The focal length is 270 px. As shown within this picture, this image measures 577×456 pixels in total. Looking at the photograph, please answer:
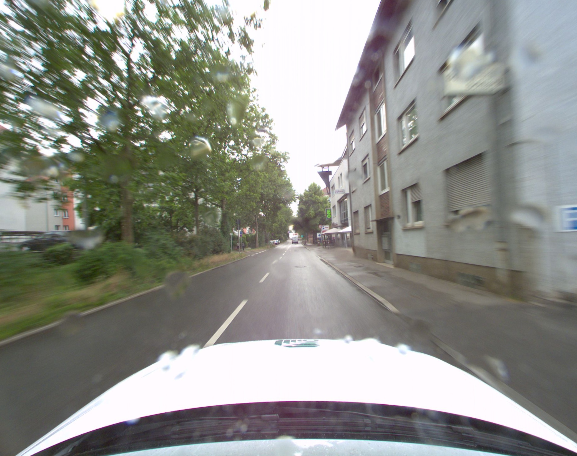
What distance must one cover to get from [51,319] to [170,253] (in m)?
7.23

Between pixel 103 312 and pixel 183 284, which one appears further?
pixel 183 284

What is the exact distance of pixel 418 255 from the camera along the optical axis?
9803 millimetres

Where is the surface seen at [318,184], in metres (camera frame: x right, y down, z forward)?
(7.11, -10.10, 63.64)

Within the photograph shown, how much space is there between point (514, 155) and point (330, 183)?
4089 cm

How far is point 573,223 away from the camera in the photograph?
17.2 feet

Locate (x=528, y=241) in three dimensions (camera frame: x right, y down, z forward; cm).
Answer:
(469, 26, 517)

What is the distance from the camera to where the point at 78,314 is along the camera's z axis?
18.8 ft

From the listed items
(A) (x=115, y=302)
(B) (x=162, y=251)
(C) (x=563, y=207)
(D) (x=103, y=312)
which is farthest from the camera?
(B) (x=162, y=251)

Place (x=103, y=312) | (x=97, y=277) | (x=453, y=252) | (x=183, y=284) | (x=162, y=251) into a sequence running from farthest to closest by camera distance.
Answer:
1. (x=162, y=251)
2. (x=183, y=284)
3. (x=97, y=277)
4. (x=453, y=252)
5. (x=103, y=312)

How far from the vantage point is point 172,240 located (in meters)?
12.6

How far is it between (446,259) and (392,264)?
4.57m

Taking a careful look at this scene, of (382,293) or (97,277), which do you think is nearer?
(382,293)

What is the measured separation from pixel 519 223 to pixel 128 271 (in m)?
10.1

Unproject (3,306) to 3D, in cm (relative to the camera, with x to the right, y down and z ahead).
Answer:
(-578, 158, 552)

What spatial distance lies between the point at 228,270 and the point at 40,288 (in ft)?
26.9

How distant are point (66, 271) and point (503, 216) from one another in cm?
1111

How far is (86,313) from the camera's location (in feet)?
19.3

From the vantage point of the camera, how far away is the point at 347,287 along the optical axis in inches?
320

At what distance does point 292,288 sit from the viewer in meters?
8.22

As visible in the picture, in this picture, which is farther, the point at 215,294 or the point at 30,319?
the point at 215,294

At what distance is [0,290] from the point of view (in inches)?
240

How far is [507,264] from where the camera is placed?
5.58 meters
